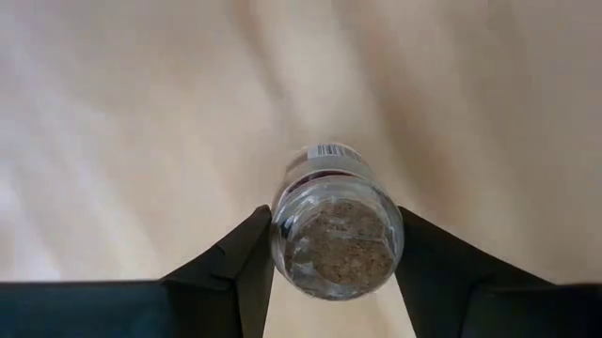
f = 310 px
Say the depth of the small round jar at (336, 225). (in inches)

3.2in

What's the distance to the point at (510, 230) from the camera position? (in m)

0.158m

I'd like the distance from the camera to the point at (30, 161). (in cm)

19.5cm

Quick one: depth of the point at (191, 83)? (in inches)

6.7in

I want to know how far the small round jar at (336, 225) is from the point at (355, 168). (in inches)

1.0in

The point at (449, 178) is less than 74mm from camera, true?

nope

